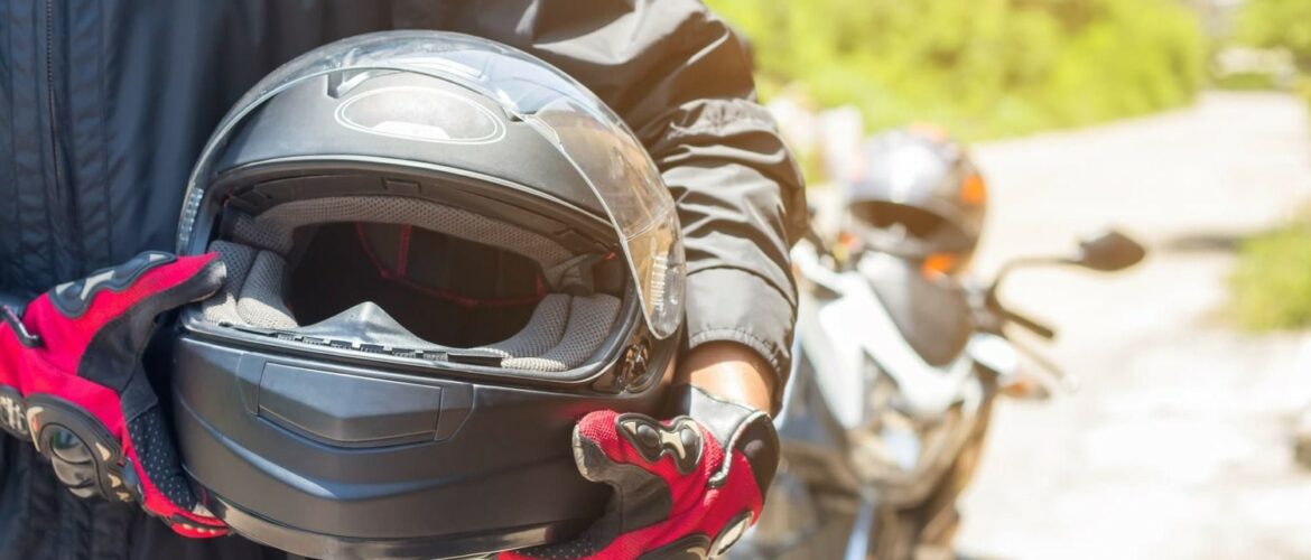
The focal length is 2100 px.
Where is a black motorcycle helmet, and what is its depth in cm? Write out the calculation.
Pixel: (918, 198)
Endpoints: (871, 138), (968, 262)
Size in the image = sqrt((968 - 871)^2 + (262 - 138)^2) = 157 px
Real size: about 26.0 cm
Distance from the camera = focal length * real size / size in the image = 2100 * 26.0 / 157 = 347.8 cm
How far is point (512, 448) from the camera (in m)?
1.594
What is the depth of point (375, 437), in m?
1.548
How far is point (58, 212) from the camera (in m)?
1.775
